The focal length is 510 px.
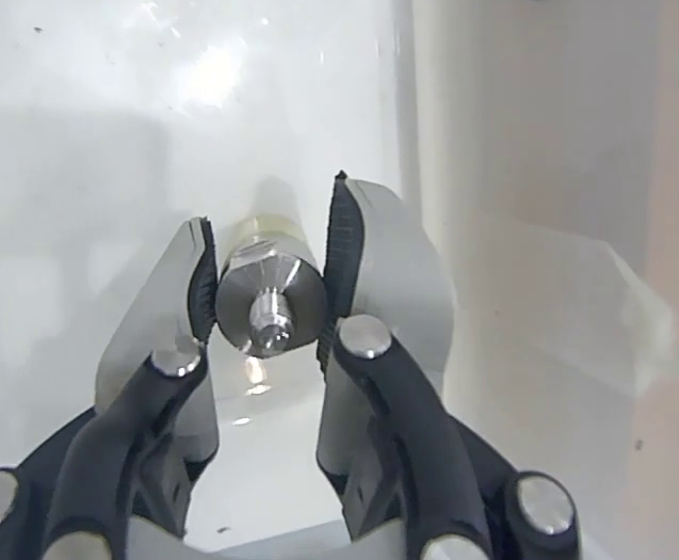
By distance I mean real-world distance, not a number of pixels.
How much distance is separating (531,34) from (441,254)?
0.074 metres

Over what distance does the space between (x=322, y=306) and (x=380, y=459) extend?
3.8 cm

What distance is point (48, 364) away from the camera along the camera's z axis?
0.479 ft

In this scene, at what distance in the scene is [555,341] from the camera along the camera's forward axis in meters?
0.123

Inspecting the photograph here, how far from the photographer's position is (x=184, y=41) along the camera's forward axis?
13.1 cm

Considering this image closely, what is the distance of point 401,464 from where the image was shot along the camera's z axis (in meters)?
0.076

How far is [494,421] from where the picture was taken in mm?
156

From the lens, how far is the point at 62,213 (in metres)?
0.134

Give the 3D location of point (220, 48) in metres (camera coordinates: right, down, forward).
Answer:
(-0.034, -0.065, 0.135)

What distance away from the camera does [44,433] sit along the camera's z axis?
0.499 feet

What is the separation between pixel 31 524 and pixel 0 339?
0.092 m

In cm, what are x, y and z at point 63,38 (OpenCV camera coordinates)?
(-7.3, -6.3, 12.1)

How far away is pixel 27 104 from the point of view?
0.402 feet

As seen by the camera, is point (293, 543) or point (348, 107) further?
point (293, 543)

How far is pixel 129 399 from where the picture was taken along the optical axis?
8.0cm

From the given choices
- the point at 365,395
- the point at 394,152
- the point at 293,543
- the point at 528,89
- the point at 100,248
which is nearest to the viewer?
the point at 365,395

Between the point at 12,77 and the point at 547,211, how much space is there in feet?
0.450

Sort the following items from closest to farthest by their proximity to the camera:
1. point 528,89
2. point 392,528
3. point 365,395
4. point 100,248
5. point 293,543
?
point 392,528, point 365,395, point 528,89, point 100,248, point 293,543

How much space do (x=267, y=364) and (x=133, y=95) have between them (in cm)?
9.3

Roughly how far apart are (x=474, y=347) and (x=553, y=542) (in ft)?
0.291

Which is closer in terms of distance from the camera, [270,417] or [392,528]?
[392,528]

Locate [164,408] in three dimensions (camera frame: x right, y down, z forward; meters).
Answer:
(-0.028, 0.020, 0.081)

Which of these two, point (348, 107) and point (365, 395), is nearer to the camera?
point (365, 395)
